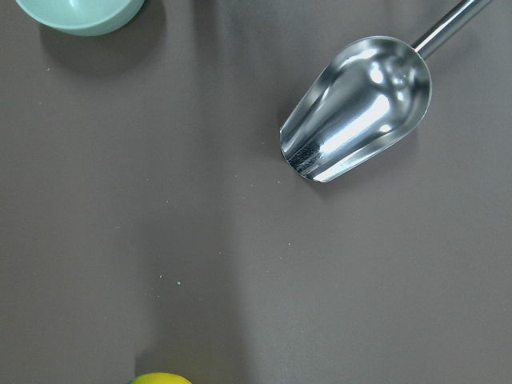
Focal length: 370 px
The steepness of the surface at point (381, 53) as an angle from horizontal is 45 degrees.
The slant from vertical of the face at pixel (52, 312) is 90 degrees.
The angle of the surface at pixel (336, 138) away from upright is 79 degrees.
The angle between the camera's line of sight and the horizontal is 87 degrees.
